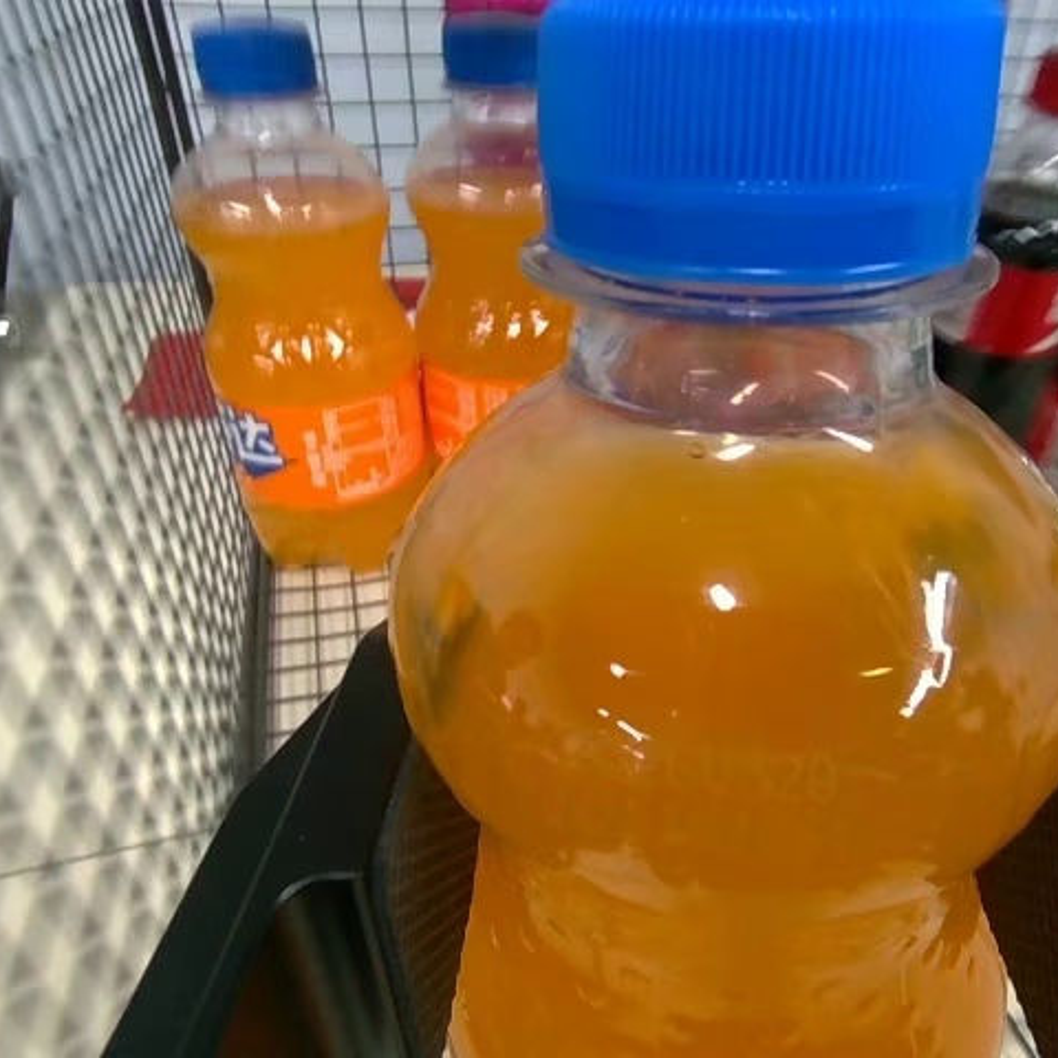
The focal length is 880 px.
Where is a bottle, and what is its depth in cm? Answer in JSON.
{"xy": [278, 203], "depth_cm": 24.0}
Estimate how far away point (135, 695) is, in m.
0.250
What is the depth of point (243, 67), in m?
0.230
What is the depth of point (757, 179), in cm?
5.4
